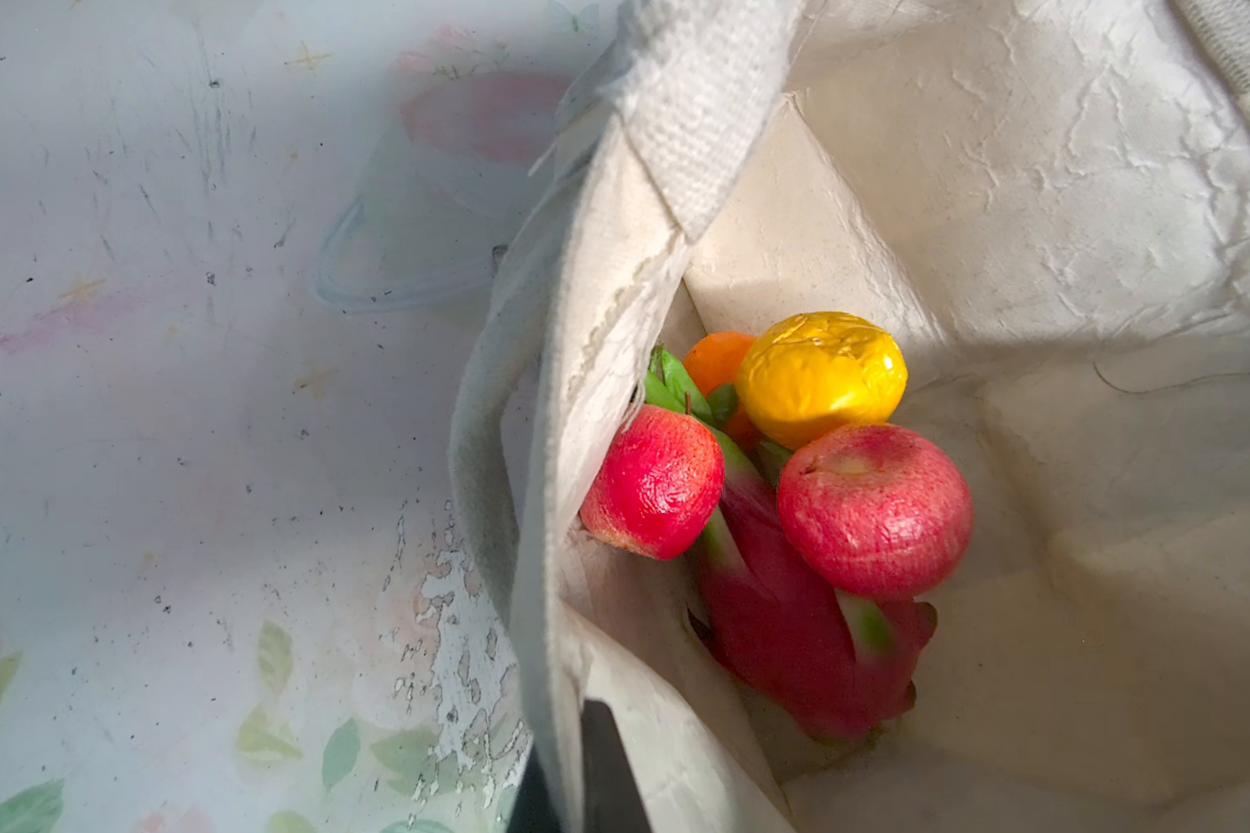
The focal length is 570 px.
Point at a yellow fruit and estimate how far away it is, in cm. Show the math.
Pixel: (825, 369)
Edges: (801, 315), (836, 427)
Span in the image = √((836 − 801)² + (427 − 315)²) = 117 px
Real span ≈ 4.3 cm
Depth = focal length × real span / span in the image = 570 × 4.3 / 117 = 20.9 cm
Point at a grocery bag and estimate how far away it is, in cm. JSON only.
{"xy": [999, 100], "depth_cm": 20.6}
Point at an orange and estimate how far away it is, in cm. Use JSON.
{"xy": [713, 359], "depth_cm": 25.8}
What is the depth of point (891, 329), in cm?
27.9
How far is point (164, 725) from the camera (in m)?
0.26
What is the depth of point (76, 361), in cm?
30.0
